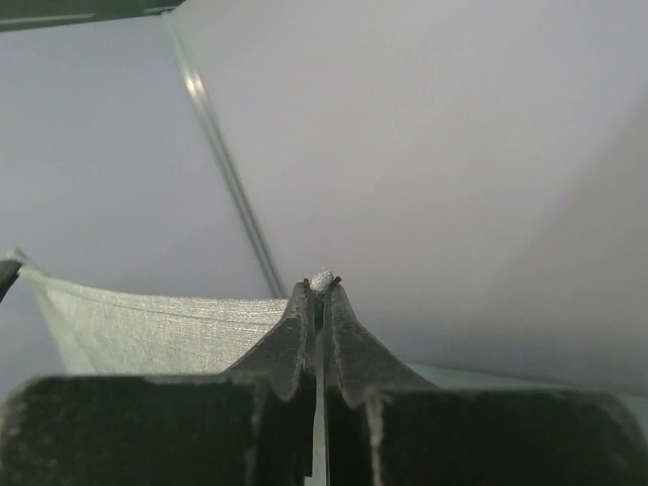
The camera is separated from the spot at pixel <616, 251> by 0.683m.
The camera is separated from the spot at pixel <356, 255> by 1.005m.
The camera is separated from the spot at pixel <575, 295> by 0.751m.
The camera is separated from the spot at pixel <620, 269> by 0.691m.
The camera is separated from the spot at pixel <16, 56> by 0.783m.
